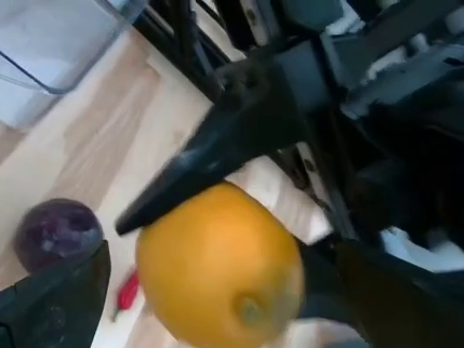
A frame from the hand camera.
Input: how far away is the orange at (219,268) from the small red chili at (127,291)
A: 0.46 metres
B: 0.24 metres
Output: B
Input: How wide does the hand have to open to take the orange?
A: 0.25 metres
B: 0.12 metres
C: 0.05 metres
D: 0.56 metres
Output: C
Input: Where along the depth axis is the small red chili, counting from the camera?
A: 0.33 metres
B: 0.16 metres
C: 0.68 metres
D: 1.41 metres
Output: A
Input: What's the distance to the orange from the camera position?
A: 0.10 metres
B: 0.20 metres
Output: A
